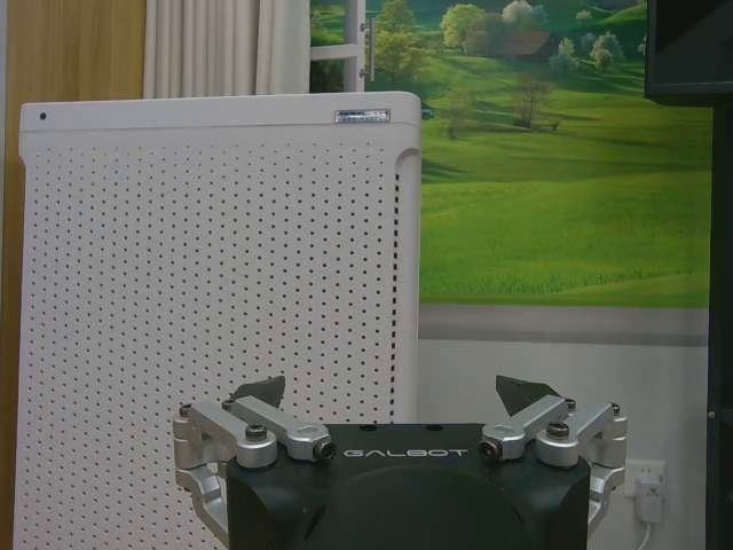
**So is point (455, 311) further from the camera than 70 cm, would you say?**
Yes

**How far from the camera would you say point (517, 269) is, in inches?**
41 in

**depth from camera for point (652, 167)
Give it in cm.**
100 cm

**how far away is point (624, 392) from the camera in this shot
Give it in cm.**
101 cm

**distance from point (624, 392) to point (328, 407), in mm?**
780 mm

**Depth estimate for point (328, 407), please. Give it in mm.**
562 mm

